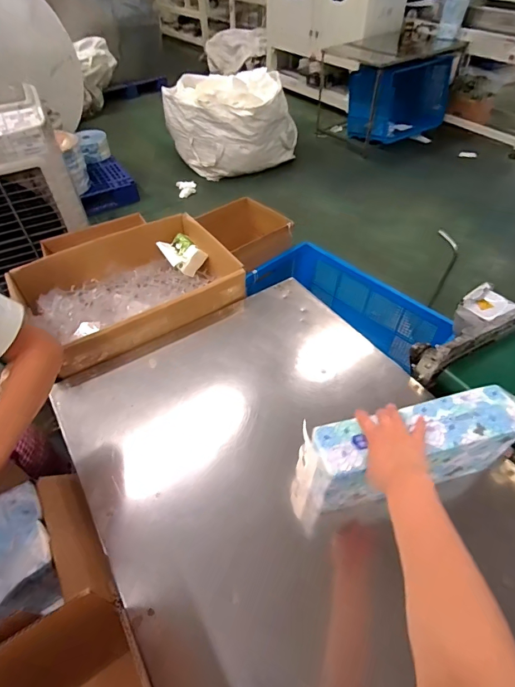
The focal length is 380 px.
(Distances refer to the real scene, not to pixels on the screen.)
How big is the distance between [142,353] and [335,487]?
0.595m

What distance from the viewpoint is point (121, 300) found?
1111mm

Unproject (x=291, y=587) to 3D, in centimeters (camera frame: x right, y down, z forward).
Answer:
(6.6, 48.1, 75.8)

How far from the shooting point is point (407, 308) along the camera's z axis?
5.394 feet

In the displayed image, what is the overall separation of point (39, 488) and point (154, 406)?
0.918 feet

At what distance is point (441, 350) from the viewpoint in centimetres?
87.5

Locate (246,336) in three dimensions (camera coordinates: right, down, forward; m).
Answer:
(-0.030, -0.020, 0.994)

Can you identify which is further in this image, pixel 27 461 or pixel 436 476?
pixel 27 461

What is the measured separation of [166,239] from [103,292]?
27.7 centimetres

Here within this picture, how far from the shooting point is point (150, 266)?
4.009 feet

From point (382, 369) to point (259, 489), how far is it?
420 mm

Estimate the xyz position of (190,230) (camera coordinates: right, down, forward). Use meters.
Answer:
(-0.224, -0.374, 1.254)

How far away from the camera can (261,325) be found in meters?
1.018

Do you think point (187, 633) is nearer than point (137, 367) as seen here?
Yes

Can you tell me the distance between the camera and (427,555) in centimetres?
40.1

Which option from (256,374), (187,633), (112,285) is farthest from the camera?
(112,285)

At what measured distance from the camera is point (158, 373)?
2.967 ft

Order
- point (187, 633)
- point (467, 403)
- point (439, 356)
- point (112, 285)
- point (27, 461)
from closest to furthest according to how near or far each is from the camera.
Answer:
1. point (187, 633)
2. point (467, 403)
3. point (27, 461)
4. point (439, 356)
5. point (112, 285)

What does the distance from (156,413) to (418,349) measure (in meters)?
0.637

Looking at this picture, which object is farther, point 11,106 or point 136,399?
point 11,106

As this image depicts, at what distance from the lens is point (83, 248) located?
1.141 metres

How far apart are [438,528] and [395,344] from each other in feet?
4.477

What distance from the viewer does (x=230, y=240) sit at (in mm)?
1833
